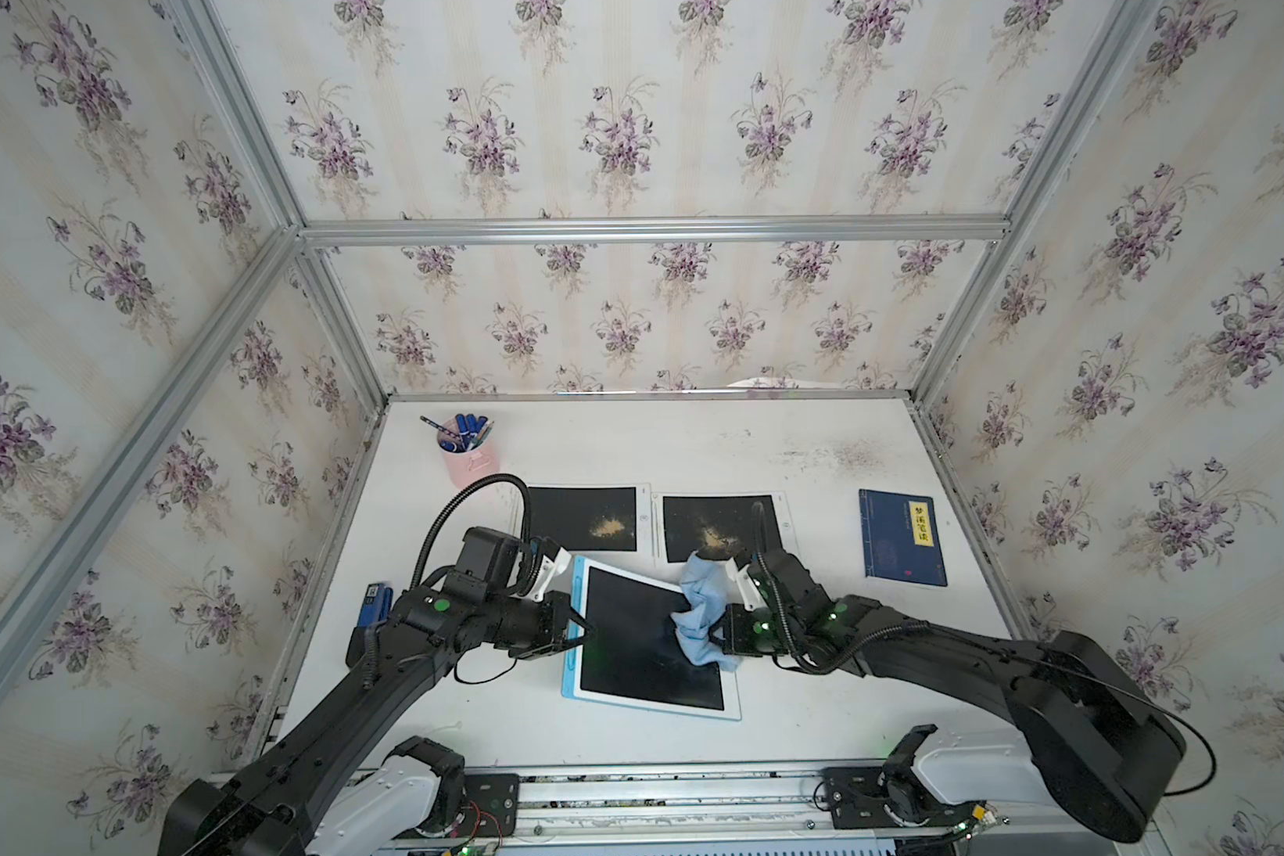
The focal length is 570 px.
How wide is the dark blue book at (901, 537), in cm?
13.8
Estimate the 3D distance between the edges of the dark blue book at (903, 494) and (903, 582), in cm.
17.5
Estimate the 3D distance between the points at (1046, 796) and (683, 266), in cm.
90.6
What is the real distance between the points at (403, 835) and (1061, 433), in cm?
111.1
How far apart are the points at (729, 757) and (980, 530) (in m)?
0.665
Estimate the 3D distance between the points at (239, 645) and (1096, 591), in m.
1.264
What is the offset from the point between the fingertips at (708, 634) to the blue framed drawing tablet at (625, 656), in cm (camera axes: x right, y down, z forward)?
-12.8, 8.6, 14.8
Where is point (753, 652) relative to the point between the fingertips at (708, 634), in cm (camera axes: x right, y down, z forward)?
5.0, -0.4, -8.9
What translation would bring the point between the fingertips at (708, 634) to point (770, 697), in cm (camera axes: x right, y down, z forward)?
9.0, 8.7, -2.0
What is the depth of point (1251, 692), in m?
0.634
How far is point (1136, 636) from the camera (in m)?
0.776
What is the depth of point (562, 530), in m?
1.019
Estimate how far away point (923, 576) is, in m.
0.955
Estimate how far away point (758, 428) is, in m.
1.187
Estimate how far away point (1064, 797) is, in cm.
45.6
